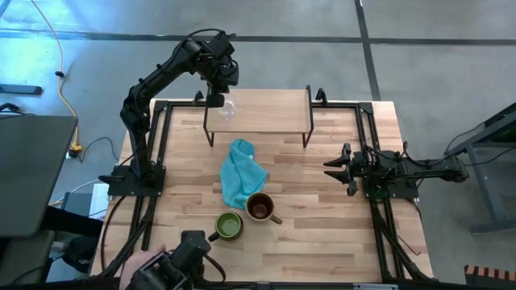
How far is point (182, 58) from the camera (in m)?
0.700
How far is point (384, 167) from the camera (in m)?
0.789
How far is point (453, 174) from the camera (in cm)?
88.1
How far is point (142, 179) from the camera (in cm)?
92.6
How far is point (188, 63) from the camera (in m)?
0.704
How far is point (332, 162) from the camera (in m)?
0.888
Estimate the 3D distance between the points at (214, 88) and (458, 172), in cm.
88.2
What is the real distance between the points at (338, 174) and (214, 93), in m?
0.495
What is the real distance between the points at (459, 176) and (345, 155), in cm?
39.7
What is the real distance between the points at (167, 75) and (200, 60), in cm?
10.0
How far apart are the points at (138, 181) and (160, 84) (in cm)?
42.9
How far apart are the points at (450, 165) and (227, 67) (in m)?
0.810
